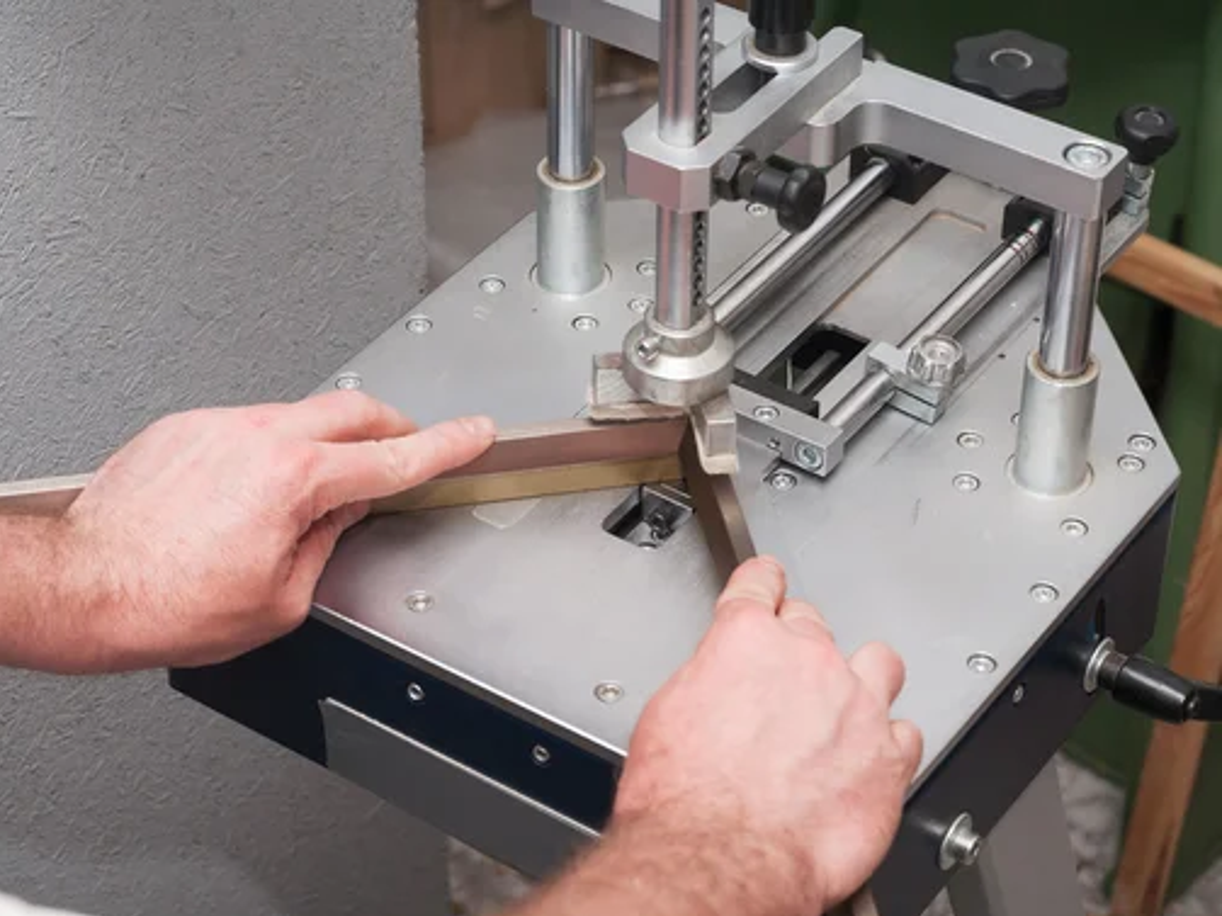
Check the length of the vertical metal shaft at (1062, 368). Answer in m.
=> 0.11 m
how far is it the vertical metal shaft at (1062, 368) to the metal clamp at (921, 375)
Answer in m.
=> 0.07 m
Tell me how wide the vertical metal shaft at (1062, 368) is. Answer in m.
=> 0.03 m
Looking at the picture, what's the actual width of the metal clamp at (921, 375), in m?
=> 0.04 m
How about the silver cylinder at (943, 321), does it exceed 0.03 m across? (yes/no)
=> no
